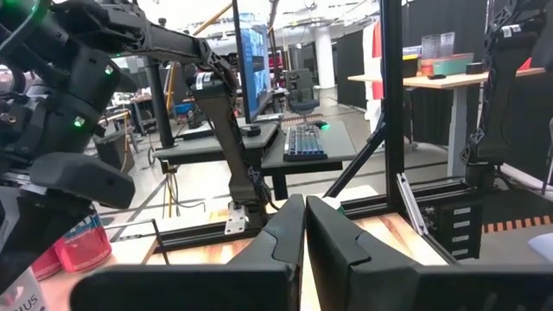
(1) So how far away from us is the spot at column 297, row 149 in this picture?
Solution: 106.1 cm
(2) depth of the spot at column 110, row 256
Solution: 44.5 cm
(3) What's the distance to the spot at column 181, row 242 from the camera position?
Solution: 70.0 cm
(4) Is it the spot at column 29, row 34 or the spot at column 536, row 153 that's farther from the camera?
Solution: the spot at column 536, row 153
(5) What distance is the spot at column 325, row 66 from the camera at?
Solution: 496.9 cm
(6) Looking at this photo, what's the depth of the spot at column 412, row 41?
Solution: 318.8 cm
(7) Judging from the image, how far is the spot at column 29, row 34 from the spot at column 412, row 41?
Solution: 366.1 cm
